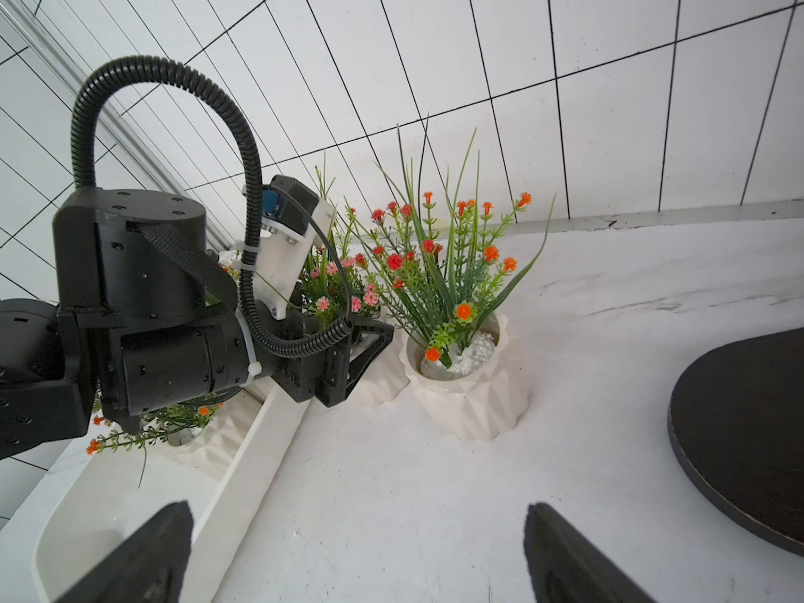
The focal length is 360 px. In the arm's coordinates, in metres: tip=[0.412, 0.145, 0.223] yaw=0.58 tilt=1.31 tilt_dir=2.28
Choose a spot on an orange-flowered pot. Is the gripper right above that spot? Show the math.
Orange-flowered pot: pixel (468, 387)
Going straight down, the gripper lands: below the image
Offset right in the image ≈ 0.025 m
Offset up in the image ≈ 0.116 m
Image right, in the arm's axes = (cos(yaw), sin(yaw)) = (cos(0.58), sin(0.58)) = (0.836, 0.548)
Image up, in the arm's axes = (-sin(yaw), cos(yaw)) = (-0.548, 0.836)
Move = offset right · image right + offset up · image up = 0.025 · (0.836, 0.548) + 0.116 · (-0.548, 0.836) = (-0.043, 0.111) m
Target = tip + move = (0.412, 0.145) + (-0.043, 0.111) = (0.369, 0.256) m
Distance to move = √((-0.043)² + 0.111²) = 0.119 m
Lined up (within 0.02 m)? 0.119 ≥ 0.02, so no
